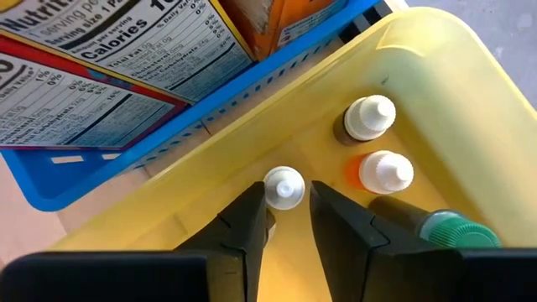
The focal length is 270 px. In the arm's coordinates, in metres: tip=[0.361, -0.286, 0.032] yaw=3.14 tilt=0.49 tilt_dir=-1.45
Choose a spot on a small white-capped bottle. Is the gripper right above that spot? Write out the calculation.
Small white-capped bottle: at (283, 186)
Spot straight below the gripper: (292, 196)
Error right in the picture ≈ -0.003 m
Error up in the picture ≈ 0.003 m
Picture right, in the arm's axes = (cos(yaw), sin(yaw)) = (cos(3.14), sin(3.14)) = (-1.000, 0.002)
Picture up, in the arm's axes = (-sin(yaw), cos(yaw)) = (-0.002, -1.000)
Move = error right · picture right + error up · picture up = -0.003 · (-1.000, 0.002) + 0.003 · (-0.002, -1.000) = (0.003, -0.003) m
New position = tip + move = (0.361, -0.286) + (0.003, -0.003) = (0.364, -0.289) m
Distance to move = √(0.003² + (-0.003)²) = 0.004 m
Lined up (within 0.02 m)? 0.004 < 0.02, so yes
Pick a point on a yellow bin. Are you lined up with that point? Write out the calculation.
Yellow bin: at (436, 66)
Spot straight below the gripper: (292, 196)
Error right in the picture ≈ 0.050 m
Error up in the picture ≈ 0.044 m
Picture right, in the arm's axes = (cos(yaw), sin(yaw)) = (cos(3.14), sin(3.14)) = (-1.000, 0.002)
Picture up, in the arm's axes = (-sin(yaw), cos(yaw)) = (-0.002, -1.000)
Move = error right · picture right + error up · picture up = 0.050 · (-1.000, 0.002) + 0.044 · (-0.002, -1.000) = (-0.050, -0.044) m
New position = tip + move = (0.361, -0.286) + (-0.050, -0.044) = (0.311, -0.330) m
Distance to move = √((-0.050)² + (-0.044)²) = 0.067 m
Lined up (within 0.02 m)? 0.067 ≥ 0.02, so no
